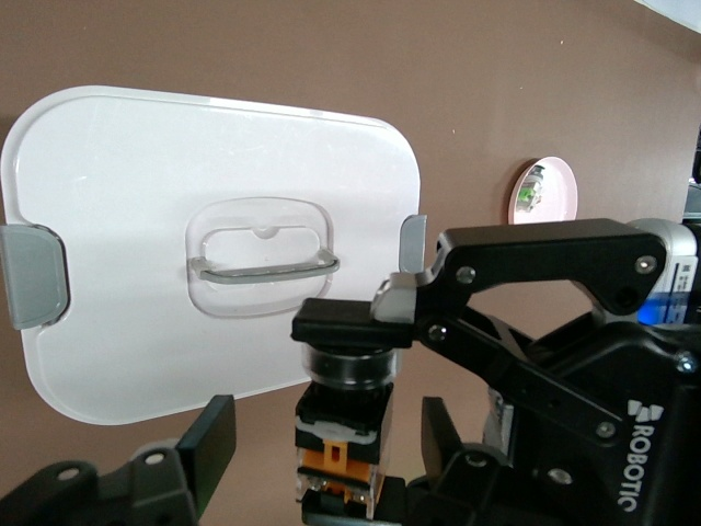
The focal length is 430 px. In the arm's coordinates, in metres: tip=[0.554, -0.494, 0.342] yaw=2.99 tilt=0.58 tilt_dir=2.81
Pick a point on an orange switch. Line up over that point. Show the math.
Orange switch: at (340, 433)
Going straight down, the gripper lands at: (327, 428)
Offset right in the picture ≈ -0.013 m (measured in the arm's xy plane; from this camera angle, the point appears right of the landing spot)
Offset up in the picture ≈ 0.019 m
Picture right, in the arm's axes = (cos(yaw), sin(yaw)) = (cos(2.99), sin(2.99)) = (-0.989, 0.151)
Picture up, in the arm's axes = (-sin(yaw), cos(yaw)) = (-0.151, -0.989)
Move = offset right × picture right + offset up × picture up = -0.013 × (-0.989, 0.151) + 0.019 × (-0.151, -0.989) = (0.010, -0.021) m
Goal = tip + move = (0.554, -0.494) + (0.010, -0.021) = (0.564, -0.515) m
Length of the move = √(0.010² + (-0.021)²) = 0.023 m
Lined up before moving (within 0.02 m)? 0.023 ≥ 0.02, so no
